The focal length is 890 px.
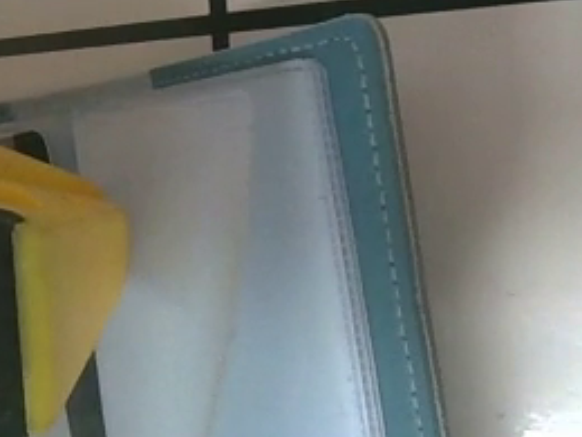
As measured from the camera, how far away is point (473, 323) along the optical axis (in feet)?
0.542

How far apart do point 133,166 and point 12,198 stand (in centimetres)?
3.9

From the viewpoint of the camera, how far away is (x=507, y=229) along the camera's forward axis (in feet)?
0.525

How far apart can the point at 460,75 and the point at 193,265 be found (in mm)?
60

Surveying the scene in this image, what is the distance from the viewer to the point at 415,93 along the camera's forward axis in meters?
0.162

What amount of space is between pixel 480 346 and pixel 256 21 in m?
0.075

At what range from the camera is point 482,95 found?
0.158 m

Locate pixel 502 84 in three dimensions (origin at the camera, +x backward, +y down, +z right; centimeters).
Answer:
(-15.6, -2.3, 3.7)

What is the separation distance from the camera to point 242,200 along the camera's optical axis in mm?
158

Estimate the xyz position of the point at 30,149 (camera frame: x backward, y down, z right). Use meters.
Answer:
(-0.184, -0.015, -0.055)

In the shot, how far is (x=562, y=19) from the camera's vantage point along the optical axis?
0.494 feet

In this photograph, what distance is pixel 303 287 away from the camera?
0.156 metres

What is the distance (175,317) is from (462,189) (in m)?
0.059

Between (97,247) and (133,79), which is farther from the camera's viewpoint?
(133,79)

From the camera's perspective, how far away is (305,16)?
16.7 centimetres

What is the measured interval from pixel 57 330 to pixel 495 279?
0.079 meters

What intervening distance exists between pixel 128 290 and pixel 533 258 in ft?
0.253

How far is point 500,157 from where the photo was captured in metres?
0.158

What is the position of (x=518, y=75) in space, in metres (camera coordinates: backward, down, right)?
(-0.155, -0.025, 0.039)
